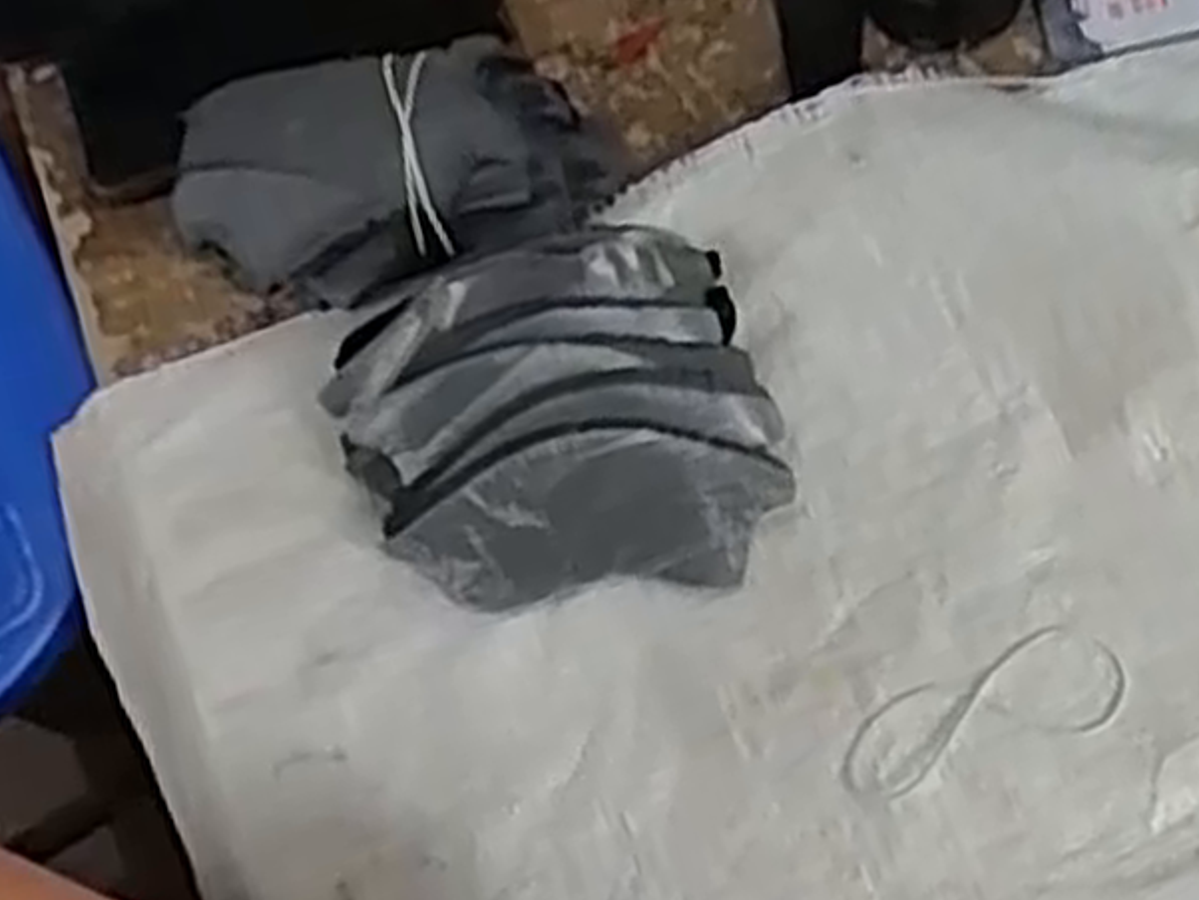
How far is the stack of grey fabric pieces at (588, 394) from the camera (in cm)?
51.3
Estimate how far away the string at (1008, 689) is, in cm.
49.4
